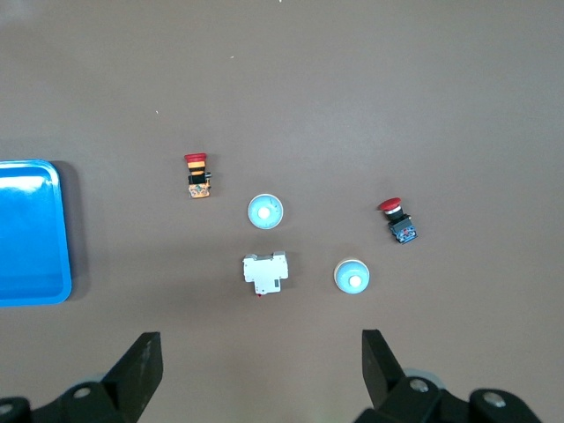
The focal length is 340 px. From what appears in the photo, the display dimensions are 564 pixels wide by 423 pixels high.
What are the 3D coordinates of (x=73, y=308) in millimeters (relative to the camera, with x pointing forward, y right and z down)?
(651, -405, 185)

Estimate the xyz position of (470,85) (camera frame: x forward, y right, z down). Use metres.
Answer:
(0.600, 0.330, -0.227)

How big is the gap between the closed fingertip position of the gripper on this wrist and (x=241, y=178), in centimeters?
48.2

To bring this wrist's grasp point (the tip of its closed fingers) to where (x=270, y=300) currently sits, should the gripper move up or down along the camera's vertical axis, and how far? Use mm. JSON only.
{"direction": "down", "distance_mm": 105}

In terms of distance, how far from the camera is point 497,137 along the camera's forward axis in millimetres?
608

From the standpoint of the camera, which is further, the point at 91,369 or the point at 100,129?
the point at 91,369

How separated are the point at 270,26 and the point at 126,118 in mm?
305

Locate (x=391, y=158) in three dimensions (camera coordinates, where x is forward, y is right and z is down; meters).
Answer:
(0.616, 0.195, -0.099)

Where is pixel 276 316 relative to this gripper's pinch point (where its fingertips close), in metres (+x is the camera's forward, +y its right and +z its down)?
(0.486, -0.004, 0.138)

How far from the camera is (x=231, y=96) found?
609mm

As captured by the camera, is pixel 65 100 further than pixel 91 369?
No

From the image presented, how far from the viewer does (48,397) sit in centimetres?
67.0

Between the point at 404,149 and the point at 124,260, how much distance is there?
0.557 metres

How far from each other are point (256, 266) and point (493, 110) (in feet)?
1.661

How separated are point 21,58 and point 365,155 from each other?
0.642 metres

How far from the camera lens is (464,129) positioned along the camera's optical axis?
608mm

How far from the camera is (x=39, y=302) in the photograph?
2.020 feet

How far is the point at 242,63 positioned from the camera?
1.979 ft

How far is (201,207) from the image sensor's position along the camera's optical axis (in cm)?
63.1

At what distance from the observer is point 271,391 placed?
2.176 ft

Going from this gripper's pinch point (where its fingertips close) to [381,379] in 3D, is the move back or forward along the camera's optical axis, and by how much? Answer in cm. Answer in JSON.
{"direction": "back", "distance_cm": 4.7}

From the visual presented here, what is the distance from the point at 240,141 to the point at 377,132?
0.248m

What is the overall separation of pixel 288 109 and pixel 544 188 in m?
0.487

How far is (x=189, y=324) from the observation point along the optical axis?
65.2cm
